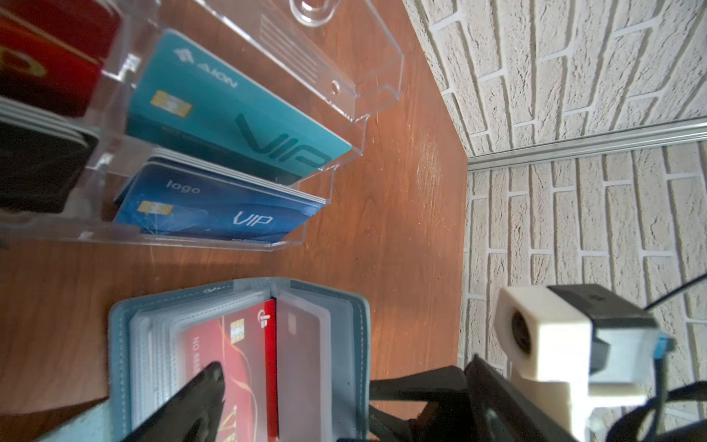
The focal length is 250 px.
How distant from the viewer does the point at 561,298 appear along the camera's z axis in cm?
11.0

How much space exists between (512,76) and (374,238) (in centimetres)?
44.1

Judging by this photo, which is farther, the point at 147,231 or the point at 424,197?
the point at 424,197

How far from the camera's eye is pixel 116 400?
4.39 inches

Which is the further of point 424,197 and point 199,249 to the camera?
point 424,197

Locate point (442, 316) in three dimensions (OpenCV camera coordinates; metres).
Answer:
(0.197, 0.166, 0.513)

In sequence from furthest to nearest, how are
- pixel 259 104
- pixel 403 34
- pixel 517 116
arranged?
pixel 517 116, pixel 403 34, pixel 259 104

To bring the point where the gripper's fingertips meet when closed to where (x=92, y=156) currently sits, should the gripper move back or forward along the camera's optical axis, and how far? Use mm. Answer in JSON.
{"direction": "back", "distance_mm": 18}

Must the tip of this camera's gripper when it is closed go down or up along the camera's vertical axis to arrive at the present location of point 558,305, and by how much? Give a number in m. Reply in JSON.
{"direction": "up", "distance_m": 0.021}

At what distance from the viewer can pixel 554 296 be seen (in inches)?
4.45

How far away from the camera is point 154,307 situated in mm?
121

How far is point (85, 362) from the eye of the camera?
106 millimetres

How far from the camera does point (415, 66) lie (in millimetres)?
408

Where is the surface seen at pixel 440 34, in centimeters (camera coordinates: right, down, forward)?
(15.9, -30.9, 41.9)

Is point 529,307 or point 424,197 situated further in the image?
point 424,197

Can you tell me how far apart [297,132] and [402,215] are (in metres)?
0.272

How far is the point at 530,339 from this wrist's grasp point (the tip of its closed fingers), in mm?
83

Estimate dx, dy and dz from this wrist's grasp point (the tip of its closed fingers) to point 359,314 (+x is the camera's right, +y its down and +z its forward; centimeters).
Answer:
(0.7, -1.1, 3.0)

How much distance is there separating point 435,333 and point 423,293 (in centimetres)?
10.2

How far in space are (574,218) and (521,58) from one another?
37.9 cm

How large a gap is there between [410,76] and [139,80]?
0.399 m

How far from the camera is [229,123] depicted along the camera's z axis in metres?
0.102

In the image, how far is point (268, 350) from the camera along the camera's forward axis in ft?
0.515

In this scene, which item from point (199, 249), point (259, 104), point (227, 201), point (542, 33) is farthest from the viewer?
point (542, 33)

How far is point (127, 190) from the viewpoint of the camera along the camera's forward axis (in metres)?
0.092

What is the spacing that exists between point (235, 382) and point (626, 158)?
2.789ft

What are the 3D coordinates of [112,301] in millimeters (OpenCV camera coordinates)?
(-107, 30, 113)
